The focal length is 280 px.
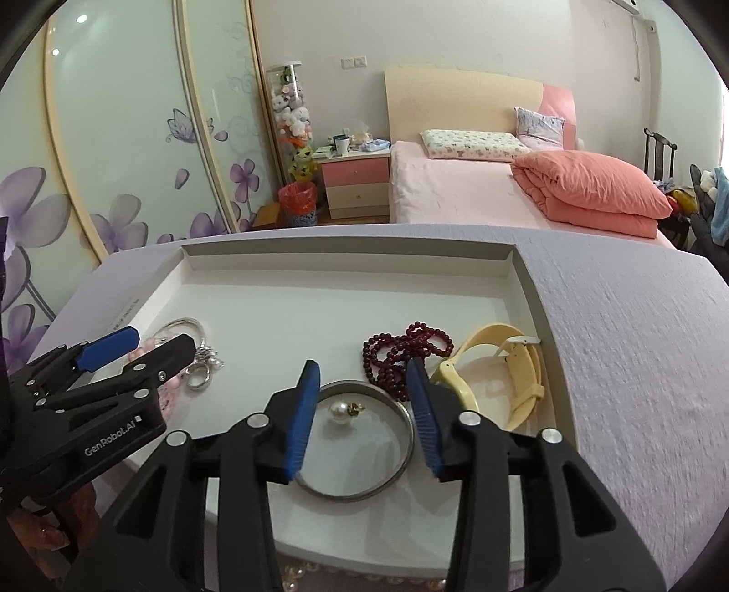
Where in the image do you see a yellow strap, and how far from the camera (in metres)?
[515,378], 0.142 metres

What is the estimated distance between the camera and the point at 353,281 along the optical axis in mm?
229

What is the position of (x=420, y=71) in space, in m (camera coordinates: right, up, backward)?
(0.383, 1.514, -1.426)

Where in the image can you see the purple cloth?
[638, 364]

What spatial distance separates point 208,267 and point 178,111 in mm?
1239

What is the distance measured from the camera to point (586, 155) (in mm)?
817

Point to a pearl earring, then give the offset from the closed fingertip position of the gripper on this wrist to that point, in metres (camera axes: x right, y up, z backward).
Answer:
(340, 412), offset (-0.014, -0.027, -0.014)

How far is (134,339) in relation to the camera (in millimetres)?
157

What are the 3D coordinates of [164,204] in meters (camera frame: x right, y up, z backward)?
(-0.841, 0.387, -0.925)

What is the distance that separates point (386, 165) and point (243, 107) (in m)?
1.03

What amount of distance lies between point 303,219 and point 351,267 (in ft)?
5.50

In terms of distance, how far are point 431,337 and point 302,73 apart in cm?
215.4

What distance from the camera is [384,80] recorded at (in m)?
1.53

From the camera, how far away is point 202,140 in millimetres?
1081

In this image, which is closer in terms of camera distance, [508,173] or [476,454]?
[476,454]

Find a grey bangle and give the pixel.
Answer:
(403,451)

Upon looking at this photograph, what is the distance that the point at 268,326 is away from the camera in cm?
20.3

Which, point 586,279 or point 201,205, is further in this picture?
point 201,205

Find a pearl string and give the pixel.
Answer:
(296, 574)

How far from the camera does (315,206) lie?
182.7 cm

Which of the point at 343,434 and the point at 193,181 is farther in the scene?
the point at 193,181

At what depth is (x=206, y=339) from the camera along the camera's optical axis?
0.20 m
